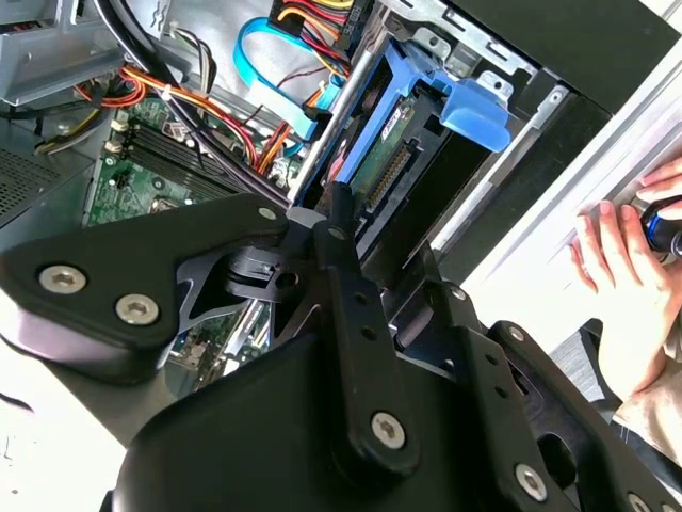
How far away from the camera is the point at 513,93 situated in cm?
18.7

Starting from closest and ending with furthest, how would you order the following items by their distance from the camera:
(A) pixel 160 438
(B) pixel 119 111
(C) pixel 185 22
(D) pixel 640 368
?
(A) pixel 160 438 → (C) pixel 185 22 → (B) pixel 119 111 → (D) pixel 640 368

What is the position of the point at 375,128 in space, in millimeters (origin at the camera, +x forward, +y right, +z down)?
(146, 12, -43)

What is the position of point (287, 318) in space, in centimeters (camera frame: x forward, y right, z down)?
(11.2, -1.4, 1.7)

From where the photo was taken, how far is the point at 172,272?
0.258 feet

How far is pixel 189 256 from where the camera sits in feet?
0.278

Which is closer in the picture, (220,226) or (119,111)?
(220,226)

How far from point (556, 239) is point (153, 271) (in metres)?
0.420

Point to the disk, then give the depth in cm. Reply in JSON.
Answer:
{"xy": [396, 137], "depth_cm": 13.5}

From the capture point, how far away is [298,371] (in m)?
0.076

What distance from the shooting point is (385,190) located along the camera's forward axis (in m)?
0.136

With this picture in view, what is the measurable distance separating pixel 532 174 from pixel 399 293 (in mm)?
102

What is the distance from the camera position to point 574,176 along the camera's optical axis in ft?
1.242

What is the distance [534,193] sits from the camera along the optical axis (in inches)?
7.86

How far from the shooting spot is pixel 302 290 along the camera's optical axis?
117 mm

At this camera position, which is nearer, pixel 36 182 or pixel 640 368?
pixel 36 182

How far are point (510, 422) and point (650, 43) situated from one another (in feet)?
0.552
